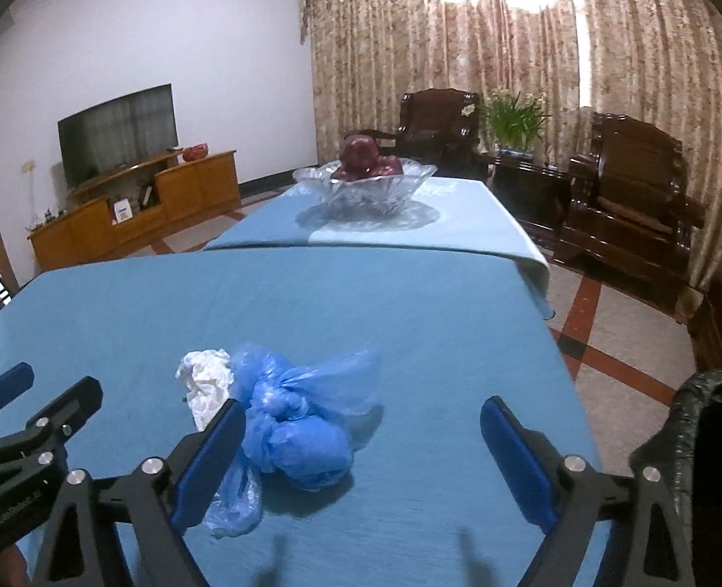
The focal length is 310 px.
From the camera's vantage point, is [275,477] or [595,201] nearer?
[275,477]

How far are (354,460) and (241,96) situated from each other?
142.80 inches

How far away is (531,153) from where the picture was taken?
5.402ft

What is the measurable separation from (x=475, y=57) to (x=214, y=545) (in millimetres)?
2932

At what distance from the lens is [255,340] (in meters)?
0.279

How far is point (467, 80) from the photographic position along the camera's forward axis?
204.3 centimetres

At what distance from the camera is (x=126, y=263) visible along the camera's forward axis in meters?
0.500

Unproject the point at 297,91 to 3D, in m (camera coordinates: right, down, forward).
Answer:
(-0.777, -2.493, 3.173)

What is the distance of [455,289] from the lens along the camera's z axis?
0.339m

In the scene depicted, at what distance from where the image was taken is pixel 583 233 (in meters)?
1.322

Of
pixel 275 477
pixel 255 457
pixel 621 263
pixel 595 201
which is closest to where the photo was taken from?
pixel 255 457

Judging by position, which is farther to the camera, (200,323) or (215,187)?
(215,187)

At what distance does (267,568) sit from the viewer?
0.361 ft

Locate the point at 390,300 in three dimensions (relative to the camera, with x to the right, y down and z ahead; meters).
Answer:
(0.031, 0.007, 0.325)

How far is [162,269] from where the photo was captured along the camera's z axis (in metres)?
0.442

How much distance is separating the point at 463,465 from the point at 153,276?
0.501 m

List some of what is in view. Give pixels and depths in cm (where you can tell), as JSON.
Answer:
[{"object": "blue plastic bag", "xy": [295, 424], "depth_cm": 14.5}, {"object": "glass fruit bowl", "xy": [363, 184]}]

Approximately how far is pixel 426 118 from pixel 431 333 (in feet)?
8.589
